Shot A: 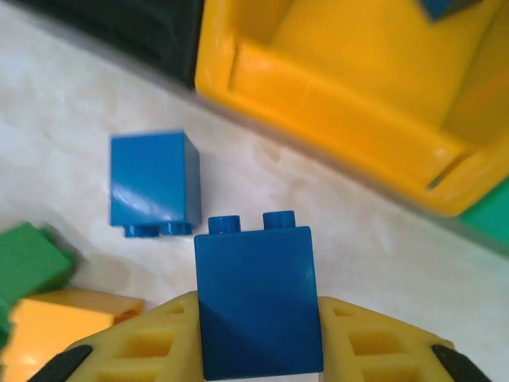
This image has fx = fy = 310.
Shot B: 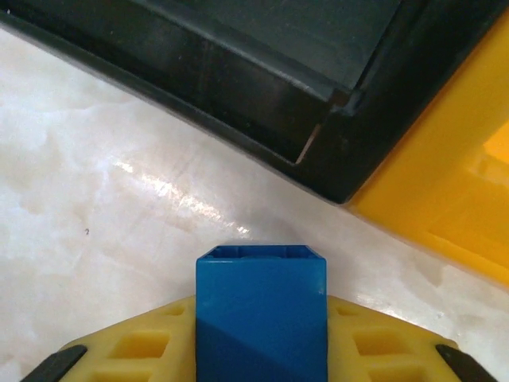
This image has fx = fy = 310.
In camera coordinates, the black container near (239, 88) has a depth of 7 centimeters.
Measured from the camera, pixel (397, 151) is 6 centimeters away.
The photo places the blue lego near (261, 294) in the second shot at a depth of 7 centimeters.
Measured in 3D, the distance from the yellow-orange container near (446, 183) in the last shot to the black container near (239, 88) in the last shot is 5 centimeters.
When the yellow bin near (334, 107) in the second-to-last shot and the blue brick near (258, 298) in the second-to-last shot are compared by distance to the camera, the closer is the blue brick.
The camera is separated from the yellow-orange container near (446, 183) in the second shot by 6 centimeters.
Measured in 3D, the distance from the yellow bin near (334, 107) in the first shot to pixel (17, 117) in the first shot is 17 centimeters.
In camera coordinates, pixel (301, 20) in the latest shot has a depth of 11 centimeters.
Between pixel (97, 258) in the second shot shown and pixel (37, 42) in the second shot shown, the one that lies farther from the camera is pixel (97, 258) in the second shot shown.
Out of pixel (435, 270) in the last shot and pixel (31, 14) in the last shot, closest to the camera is pixel (31, 14) in the last shot.
